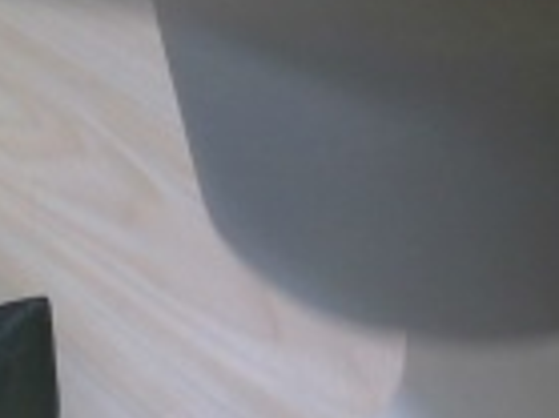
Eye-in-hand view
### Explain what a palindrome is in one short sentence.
A palindrome is a word or phrase that reads the same forwards and backwards.

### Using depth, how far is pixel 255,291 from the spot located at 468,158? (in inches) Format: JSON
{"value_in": 8.9}

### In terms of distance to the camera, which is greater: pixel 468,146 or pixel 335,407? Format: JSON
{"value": "pixel 335,407"}

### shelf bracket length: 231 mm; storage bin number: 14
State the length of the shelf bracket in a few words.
231 mm

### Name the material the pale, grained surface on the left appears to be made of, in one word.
Wood

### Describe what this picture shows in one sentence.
A blurry close-up shows a large, smooth grey object with a rounded edge over a pale wood-grain surface, with a dark piece at the lower left and a light grey area at the lower right.

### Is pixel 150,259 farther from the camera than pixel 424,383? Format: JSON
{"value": true}

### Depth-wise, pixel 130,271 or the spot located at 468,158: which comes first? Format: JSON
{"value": "spot located at 468,158"}

